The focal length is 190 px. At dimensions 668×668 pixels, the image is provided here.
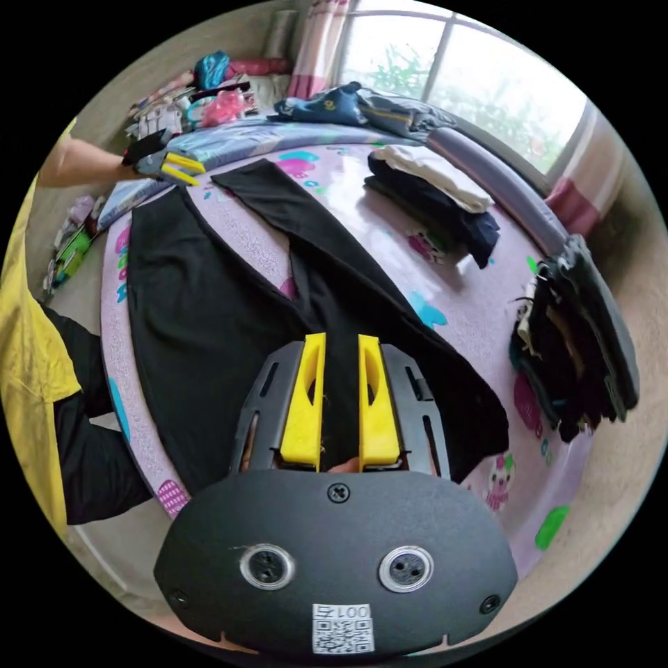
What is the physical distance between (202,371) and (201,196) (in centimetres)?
46.3

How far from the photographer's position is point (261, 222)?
322mm

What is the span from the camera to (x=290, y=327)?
0.241 meters

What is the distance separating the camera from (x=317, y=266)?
0.916 ft

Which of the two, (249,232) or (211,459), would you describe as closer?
(211,459)

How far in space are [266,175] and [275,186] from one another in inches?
3.39

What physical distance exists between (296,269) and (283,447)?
0.860ft

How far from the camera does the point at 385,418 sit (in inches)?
2.78

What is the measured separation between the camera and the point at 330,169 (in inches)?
17.48

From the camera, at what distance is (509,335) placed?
1.043ft

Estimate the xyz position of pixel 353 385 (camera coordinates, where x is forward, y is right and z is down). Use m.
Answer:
(0.227, 0.020, 0.053)

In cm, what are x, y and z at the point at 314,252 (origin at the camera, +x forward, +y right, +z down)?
(28.1, -3.4, -13.4)

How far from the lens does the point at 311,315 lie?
251mm

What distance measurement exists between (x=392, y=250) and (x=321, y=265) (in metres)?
0.156

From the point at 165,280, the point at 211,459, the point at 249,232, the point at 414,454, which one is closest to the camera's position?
the point at 414,454

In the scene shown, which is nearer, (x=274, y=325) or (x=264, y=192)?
(x=274, y=325)

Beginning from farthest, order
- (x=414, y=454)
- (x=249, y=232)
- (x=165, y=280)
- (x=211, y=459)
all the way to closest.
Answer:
(x=249, y=232) > (x=165, y=280) > (x=211, y=459) > (x=414, y=454)

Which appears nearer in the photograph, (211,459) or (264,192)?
(211,459)

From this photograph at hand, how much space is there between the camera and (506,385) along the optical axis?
27.6 cm

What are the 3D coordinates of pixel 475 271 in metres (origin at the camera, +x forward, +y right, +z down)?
(0.368, 0.325, -0.159)

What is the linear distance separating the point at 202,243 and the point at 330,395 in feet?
1.110

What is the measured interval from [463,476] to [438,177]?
1.831ft

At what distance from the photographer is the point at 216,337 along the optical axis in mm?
224
